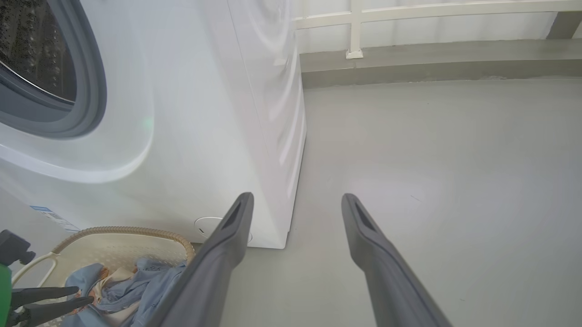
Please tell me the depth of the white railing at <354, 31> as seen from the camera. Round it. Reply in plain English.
The z-distance from the camera to the white railing at <354, 31> is 91 centimetres.

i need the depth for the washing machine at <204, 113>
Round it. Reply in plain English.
The depth of the washing machine at <204, 113> is 23 centimetres.

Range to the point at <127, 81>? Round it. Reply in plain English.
From the lens, the point at <127, 81> is about 24 centimetres away.

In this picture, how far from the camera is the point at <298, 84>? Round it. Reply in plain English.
From where the picture was taken, the point at <298, 84> is about 55 centimetres away.

